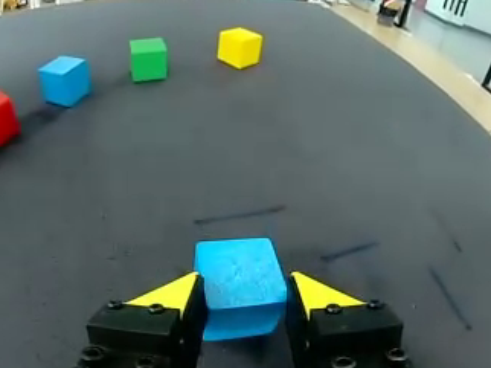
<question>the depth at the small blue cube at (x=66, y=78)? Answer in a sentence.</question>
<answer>It's roughly 0.210m from the lens.</answer>
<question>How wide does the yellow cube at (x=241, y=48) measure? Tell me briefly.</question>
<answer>0.042m, roughly.</answer>
